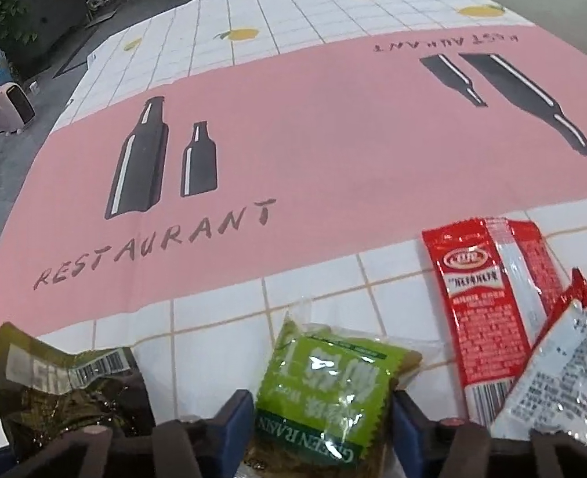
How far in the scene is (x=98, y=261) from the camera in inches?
9.80

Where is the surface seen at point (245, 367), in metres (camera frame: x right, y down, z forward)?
(-0.021, 0.055, 0.180)

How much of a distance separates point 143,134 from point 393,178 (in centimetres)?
21.9

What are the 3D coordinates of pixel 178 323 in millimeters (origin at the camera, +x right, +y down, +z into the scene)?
(-56, 40, 204)

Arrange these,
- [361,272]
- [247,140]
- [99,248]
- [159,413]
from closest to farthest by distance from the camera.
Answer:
[159,413] < [361,272] < [99,248] < [247,140]

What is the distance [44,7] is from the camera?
2.306 m

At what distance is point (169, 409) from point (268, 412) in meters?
0.070

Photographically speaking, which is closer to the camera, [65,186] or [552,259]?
[552,259]

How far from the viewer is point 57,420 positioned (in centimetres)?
12.8

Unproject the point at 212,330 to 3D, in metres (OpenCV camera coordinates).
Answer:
(-0.038, 0.042, 0.197)

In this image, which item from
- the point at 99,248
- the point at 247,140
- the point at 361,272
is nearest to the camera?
the point at 361,272

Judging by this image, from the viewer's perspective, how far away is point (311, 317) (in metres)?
0.192

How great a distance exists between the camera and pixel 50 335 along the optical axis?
0.707 ft

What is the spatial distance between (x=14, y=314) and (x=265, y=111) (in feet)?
0.763

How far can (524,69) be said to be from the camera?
0.330 meters

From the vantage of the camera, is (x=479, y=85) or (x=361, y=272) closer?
(x=361, y=272)

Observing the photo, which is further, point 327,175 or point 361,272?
point 327,175

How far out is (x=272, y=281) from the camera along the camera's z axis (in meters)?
0.210

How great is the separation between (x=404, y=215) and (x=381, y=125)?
0.092m

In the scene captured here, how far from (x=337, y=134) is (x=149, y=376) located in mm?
194

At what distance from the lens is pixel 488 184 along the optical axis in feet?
0.760

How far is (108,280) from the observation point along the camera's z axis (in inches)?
9.24
